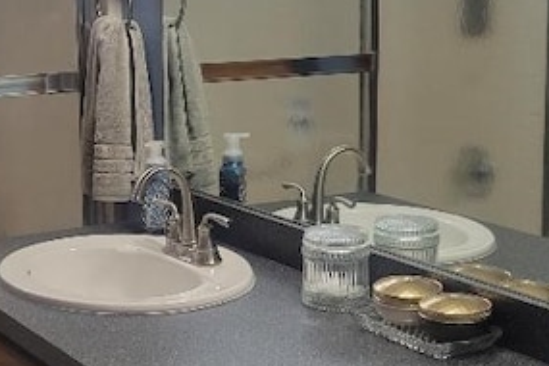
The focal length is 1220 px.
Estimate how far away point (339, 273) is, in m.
1.883
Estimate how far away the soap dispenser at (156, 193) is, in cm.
242.4
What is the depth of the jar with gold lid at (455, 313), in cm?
164.6
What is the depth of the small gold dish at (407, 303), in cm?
171.9
